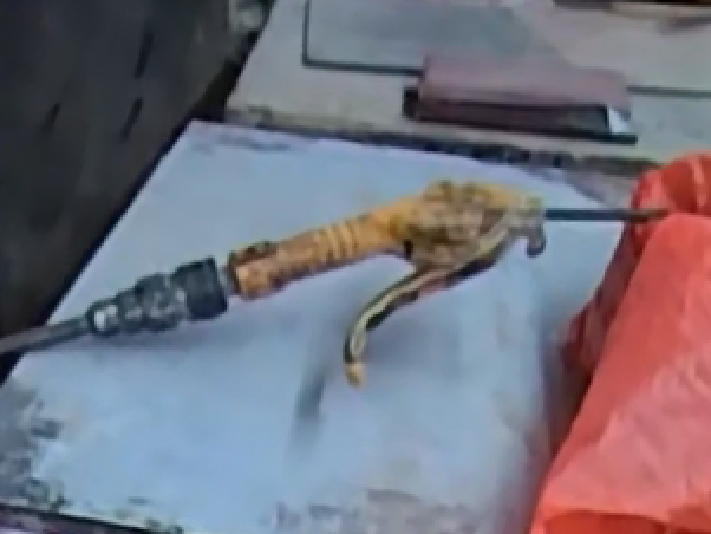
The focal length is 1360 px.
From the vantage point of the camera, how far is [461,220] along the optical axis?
58.4cm

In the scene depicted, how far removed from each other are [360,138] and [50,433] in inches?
14.93

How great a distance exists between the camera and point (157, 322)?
57.5 centimetres

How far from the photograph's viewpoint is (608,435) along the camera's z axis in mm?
458

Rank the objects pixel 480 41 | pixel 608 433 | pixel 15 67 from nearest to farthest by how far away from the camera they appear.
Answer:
pixel 608 433 < pixel 480 41 < pixel 15 67

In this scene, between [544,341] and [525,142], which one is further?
[525,142]

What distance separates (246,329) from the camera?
0.608 m

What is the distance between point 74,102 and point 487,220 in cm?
70.6

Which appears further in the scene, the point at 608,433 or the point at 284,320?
the point at 284,320

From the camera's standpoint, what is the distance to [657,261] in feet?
1.793

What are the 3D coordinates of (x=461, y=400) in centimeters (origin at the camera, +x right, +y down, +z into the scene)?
(4.3, 5.5, 57.3)

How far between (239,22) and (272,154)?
0.454 metres

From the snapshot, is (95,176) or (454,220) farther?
(95,176)

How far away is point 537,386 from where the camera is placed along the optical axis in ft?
1.941

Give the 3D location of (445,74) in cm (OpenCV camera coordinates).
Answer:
(5.7, -12.5, 88.2)

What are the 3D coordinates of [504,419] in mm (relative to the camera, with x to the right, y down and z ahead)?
(59, 61, 561)

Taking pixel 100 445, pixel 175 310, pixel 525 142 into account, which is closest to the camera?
pixel 100 445

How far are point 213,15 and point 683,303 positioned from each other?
735 mm

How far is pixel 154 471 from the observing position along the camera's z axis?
505 mm

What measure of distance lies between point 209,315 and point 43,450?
0.105m

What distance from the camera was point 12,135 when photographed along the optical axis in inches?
49.19

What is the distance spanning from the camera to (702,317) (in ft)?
1.601

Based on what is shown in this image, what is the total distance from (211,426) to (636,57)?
60.2cm
